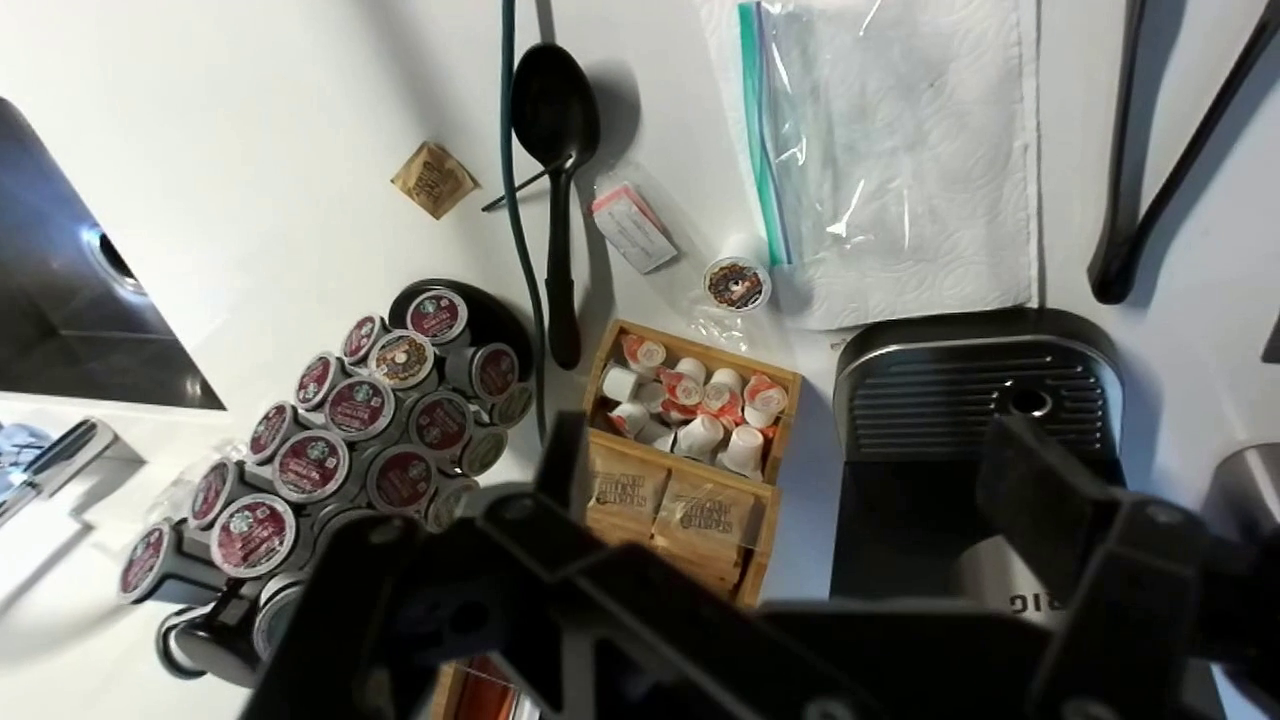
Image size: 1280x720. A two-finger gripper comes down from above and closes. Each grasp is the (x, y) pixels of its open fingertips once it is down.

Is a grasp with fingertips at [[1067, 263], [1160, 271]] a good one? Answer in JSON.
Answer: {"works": true}

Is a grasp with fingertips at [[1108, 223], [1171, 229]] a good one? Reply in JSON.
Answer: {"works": true}

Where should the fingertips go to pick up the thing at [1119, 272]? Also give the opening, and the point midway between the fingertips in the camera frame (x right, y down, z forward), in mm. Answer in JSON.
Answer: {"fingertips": [[1063, 264], [1169, 255]], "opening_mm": 59, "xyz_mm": [309, -68, 482]}

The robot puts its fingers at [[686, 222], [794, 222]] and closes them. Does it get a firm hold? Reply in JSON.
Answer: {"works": false, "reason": "slips"}

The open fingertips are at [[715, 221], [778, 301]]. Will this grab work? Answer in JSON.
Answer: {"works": true}

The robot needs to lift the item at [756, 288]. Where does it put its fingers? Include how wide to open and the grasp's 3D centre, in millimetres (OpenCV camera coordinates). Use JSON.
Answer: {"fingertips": [[700, 249], [787, 278]], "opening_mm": 69, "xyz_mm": [75, -75, 556]}

